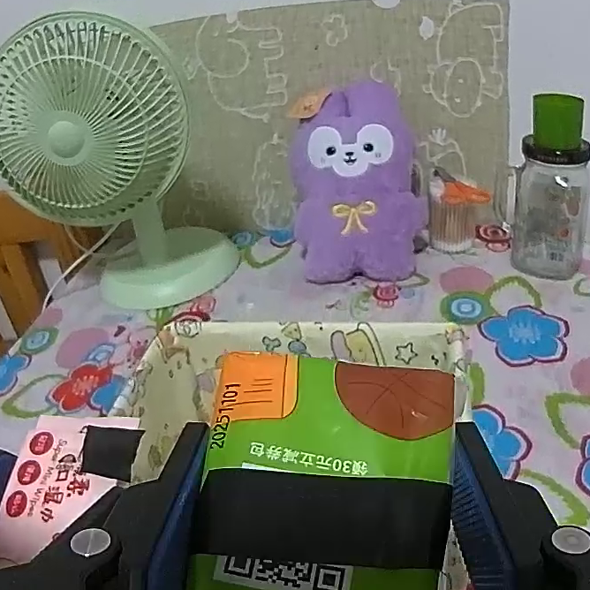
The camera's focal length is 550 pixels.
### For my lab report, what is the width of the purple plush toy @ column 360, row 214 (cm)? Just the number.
12.4

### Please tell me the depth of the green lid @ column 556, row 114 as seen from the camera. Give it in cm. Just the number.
46.2

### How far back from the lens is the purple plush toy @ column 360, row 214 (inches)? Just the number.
21.5

